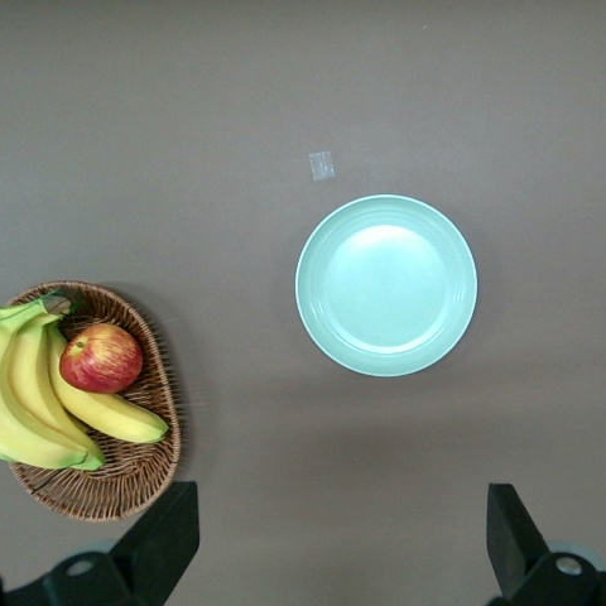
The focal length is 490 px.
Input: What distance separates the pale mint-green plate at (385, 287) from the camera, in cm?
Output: 55.3 cm
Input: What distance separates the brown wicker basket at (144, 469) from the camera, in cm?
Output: 57.4 cm
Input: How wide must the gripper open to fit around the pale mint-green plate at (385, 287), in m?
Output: 0.199 m
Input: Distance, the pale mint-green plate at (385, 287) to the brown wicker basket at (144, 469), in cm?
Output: 35.6 cm
